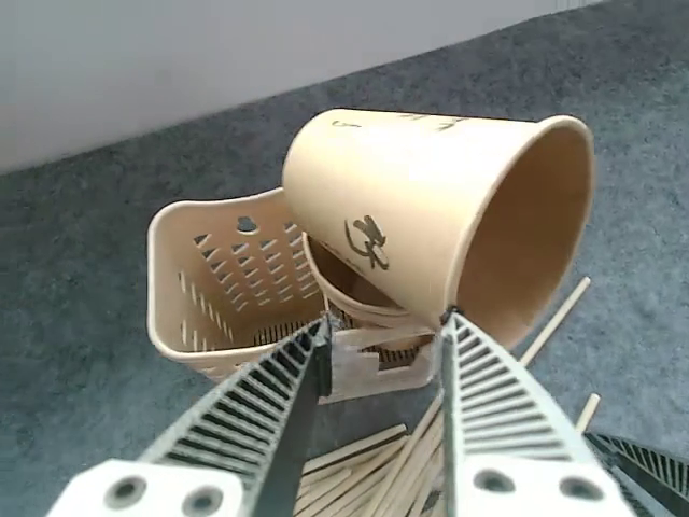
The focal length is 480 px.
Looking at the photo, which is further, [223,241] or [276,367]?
[223,241]

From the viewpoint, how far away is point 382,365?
283 mm

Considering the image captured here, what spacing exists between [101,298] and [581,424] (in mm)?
358

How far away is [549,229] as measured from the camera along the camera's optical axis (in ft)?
0.619

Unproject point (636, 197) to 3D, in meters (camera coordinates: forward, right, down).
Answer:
(0.406, 0.244, -0.049)

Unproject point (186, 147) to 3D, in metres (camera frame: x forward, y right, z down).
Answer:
(0.440, -0.142, -0.099)

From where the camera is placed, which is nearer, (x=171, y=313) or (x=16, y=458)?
(x=171, y=313)

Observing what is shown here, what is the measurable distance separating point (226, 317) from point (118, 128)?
0.750 ft

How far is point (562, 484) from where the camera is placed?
0.075 meters

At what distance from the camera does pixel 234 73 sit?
429 millimetres

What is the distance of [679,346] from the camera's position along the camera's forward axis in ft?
1.148

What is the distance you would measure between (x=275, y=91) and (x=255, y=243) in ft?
0.814

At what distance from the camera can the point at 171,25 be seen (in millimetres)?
371

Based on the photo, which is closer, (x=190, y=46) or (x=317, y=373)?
(x=317, y=373)

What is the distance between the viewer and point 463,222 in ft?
0.427

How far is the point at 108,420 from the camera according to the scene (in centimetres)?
33.6

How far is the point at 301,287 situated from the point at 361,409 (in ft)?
0.312

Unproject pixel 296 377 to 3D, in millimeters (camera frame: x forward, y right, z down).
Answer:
(114, -11, 28)

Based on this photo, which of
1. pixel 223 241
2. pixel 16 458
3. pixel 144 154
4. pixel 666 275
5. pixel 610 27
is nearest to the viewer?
pixel 223 241

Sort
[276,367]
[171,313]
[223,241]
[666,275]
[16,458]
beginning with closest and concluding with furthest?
[276,367] → [171,313] → [223,241] → [16,458] → [666,275]

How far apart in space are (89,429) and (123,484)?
305mm

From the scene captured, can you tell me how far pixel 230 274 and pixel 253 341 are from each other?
0.261 feet

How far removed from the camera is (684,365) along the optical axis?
344mm
